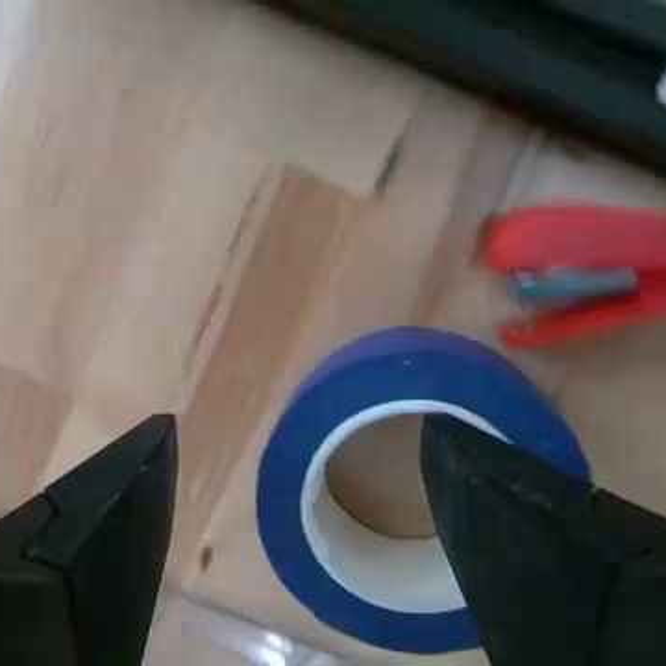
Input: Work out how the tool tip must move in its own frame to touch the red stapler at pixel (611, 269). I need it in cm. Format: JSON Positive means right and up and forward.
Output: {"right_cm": 5.4, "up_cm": 2.9, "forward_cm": 0.8}
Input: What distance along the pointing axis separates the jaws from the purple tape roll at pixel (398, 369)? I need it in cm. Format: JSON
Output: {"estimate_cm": 0.6}
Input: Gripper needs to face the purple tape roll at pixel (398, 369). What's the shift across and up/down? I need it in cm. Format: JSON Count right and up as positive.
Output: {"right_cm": 1.7, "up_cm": 1.0}
